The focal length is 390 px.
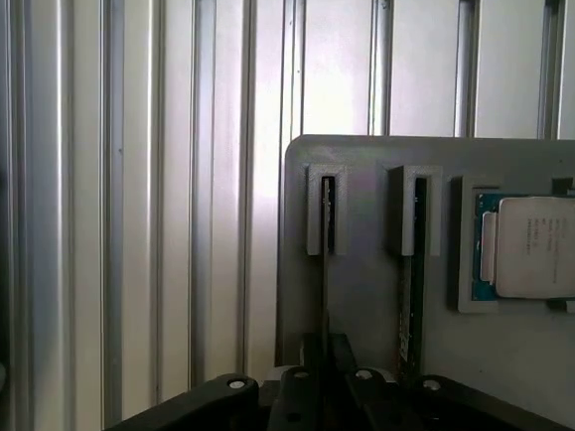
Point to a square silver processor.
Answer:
(534,246)

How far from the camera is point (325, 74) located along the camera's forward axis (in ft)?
0.581

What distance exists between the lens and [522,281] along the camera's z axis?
0.159m

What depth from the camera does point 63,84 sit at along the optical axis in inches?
6.93

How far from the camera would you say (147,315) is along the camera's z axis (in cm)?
17.9

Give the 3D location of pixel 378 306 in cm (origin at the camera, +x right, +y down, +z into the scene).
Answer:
(4.1, 4.0, 17.2)

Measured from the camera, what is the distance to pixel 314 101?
177 millimetres

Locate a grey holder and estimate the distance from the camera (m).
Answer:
[365,311], 0.172 m

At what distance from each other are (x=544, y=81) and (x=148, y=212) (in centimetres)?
19.4

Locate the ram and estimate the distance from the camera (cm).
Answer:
(324, 271), 15.9 cm

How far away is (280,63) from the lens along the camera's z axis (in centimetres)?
17.8

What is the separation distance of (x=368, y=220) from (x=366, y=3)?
9.8cm

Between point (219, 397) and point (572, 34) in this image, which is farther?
point (572, 34)

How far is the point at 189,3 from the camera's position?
0.580 feet

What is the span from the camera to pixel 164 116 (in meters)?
0.178

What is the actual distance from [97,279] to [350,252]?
0.115 m

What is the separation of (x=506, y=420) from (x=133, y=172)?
164mm

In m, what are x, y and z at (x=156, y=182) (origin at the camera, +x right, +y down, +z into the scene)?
(-0.059, -0.015, 0.179)

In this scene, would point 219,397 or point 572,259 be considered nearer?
point 219,397
